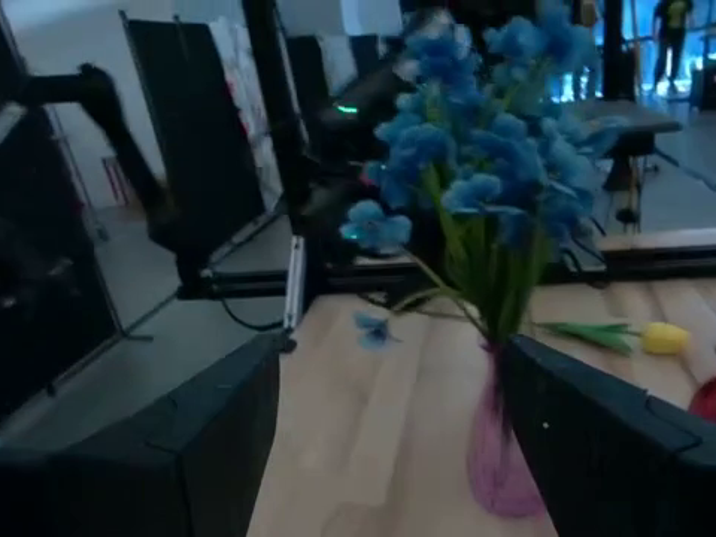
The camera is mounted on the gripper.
The spot at (255, 436) sits 9 cm from the camera.
Straight-line distance, the spot at (327, 466) to the spot at (315, 115): 34 cm.
The z-distance from the camera to the spot at (315, 115) is 47 cm.
From the viewpoint of this photo, the spot at (327, 466) is 45 cm away.
Weighing the spot at (293, 290) against the spot at (160, 60) for camera distance, the nearer is the spot at (293, 290).
The spot at (149, 349) lies at roughly 246 cm from the camera.
The range from the camera to the spot at (6, 379) is 203 cm.
